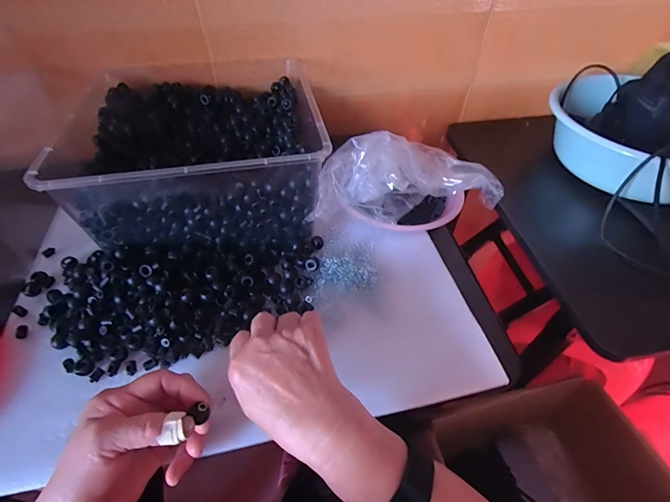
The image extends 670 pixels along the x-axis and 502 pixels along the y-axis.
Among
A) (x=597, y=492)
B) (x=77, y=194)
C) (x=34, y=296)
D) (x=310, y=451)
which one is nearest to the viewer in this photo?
(x=310, y=451)

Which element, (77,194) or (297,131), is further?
(297,131)

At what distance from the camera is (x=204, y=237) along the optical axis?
0.44 meters

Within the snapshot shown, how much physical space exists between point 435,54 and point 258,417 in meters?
0.63

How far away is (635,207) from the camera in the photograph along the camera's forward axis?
549mm

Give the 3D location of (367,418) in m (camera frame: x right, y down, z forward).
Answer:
(0.024, 0.124, 0.270)

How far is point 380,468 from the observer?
25.6cm

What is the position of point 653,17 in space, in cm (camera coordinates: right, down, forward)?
(55.4, -40.6, 63.5)

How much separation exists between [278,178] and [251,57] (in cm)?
28.4

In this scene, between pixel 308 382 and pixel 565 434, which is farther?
pixel 565 434

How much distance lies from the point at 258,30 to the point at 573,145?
53.4cm

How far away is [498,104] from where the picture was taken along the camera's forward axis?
2.336 feet

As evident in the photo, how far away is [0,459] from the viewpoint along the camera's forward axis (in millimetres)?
322

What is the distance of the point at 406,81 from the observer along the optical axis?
65.8cm

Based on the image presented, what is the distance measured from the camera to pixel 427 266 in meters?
0.47

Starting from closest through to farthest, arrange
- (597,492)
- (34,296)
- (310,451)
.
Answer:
1. (310,451)
2. (34,296)
3. (597,492)

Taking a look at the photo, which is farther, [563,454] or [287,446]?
[563,454]

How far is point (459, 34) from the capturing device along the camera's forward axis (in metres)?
0.61

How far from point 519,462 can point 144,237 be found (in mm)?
626

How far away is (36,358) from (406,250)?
430mm

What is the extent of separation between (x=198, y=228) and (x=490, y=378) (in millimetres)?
356

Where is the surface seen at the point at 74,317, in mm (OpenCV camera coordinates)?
(-279, 71, 391)

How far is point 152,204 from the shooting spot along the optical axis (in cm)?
39.1
